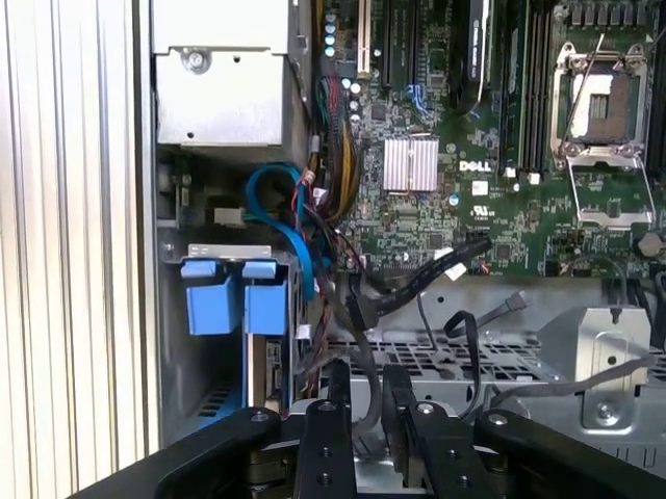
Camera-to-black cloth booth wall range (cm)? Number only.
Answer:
can't see any black cloth booth wall
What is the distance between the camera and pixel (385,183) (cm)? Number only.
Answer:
33.7
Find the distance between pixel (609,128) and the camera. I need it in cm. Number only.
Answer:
33.4
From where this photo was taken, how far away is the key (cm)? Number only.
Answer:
not visible
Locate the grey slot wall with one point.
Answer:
(172,343)
